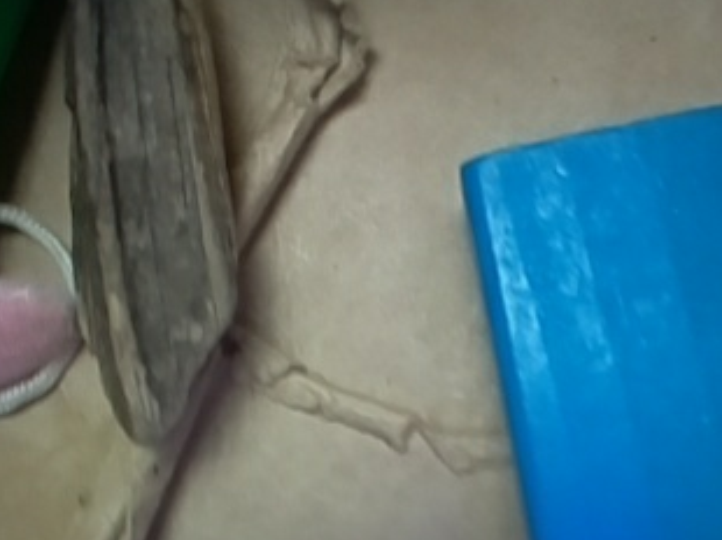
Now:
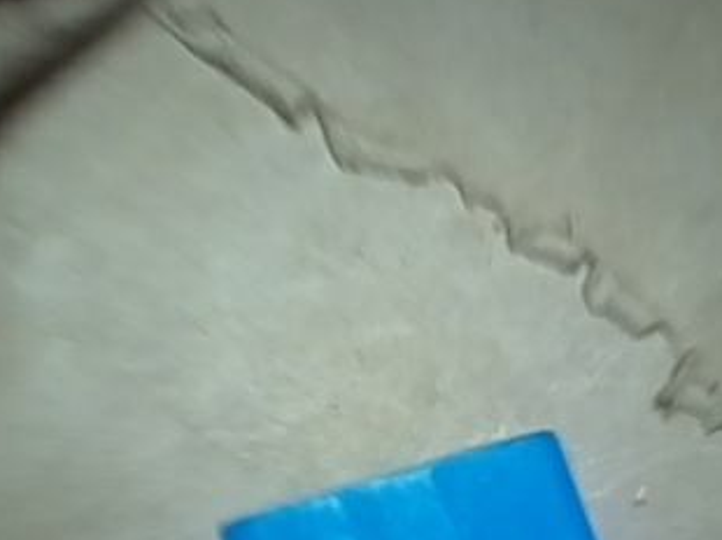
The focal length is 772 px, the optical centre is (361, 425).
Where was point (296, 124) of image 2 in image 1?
[406, 447]
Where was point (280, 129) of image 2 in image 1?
[393, 456]
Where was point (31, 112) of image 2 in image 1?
[177, 512]
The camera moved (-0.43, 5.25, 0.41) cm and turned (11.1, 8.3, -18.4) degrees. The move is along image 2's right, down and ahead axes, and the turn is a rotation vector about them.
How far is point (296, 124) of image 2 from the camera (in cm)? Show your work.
In image 1: (406, 447)
Lens distortion: small
With the camera's turn undone = (406, 447) rotated by (-11.1, -8.3, 18.4) degrees = (261, 593)
Disparity in y = 593 - 124 = 469 px
Pixels from centre = 593 - 425 = 168 px
Depth = (focal length * move down - pixels from centre * move ahead) / disparity = (772 * 5.25 - 168 * 0.41) / 469 = (4053 - 68.88) / 469 = 3984.12 / 469 = 8.5 cm
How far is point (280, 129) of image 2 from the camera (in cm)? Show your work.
In image 1: (393, 456)
Lens distortion: small
With the camera's turn undone = (393, 456) rotated by (-11.1, -8.3, 18.4) degrees = (245, 598)
Disparity in y = 598 - 129 = 469 px
Pixels from centre = 598 - 425 = 173 px
Depth = (focal length * move down - pixels from centre * move ahead) / disparity = (772 * 5.25 - 173 * 0.41) / 469 = (4053 - 70.93) / 469 = 3982.07 / 469 = 8.5 cm
